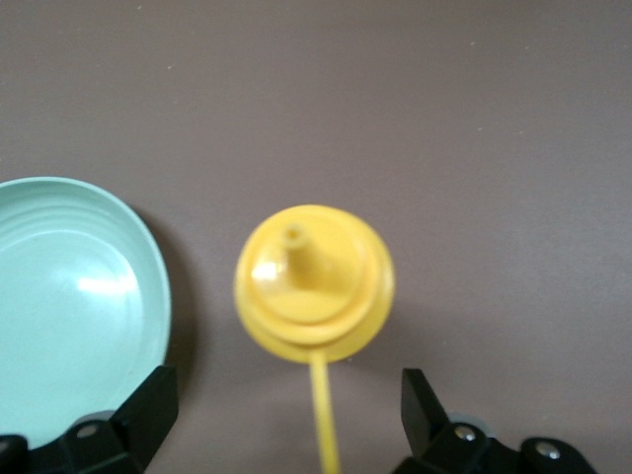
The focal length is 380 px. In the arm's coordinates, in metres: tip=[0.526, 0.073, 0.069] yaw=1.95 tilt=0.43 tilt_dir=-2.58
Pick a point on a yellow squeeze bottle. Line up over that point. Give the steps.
Yellow squeeze bottle: pixel (314, 278)
Going straight down, the gripper lands at: (310, 372)
Offset right in the picture: about 0.016 m
Offset up in the picture: about 0.027 m
Picture right, in the arm's axes = (cos(yaw), sin(yaw)) = (cos(1.95), sin(1.95)) = (-0.370, 0.929)
Picture up, in the arm's axes = (-sin(yaw), cos(yaw)) = (-0.929, -0.370)
Move = offset right * picture right + offset up * picture up = 0.016 * (-0.370, 0.929) + 0.027 * (-0.929, -0.370) = (-0.031, 0.005) m
New position = tip + move = (0.526, 0.073) + (-0.031, 0.005) = (0.495, 0.078) m
Length of the move = sqrt((-0.031)^2 + 0.005^2) = 0.031 m
Lined up already (within 0.02 m)? 0.031 >= 0.02, so no
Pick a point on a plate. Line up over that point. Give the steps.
Plate: pixel (86, 301)
Going straight down, the gripper lands at: (310, 372)
Offset right in the picture: about -0.148 m
Offset up in the picture: about 0.045 m
Picture right, in the arm's axes = (cos(yaw), sin(yaw)) = (cos(1.95), sin(1.95)) = (-0.370, 0.929)
Picture up, in the arm's axes = (-sin(yaw), cos(yaw)) = (-0.929, -0.370)
Move = offset right * picture right + offset up * picture up = -0.148 * (-0.370, 0.929) + 0.045 * (-0.929, -0.370) = (0.013, -0.154) m
New position = tip + move = (0.526, 0.073) + (0.013, -0.154) = (0.539, -0.081) m
Length of the move = sqrt(0.013^2 + (-0.154)^2) = 0.155 m
Lined up already (within 0.02 m)? 0.155 >= 0.02, so no
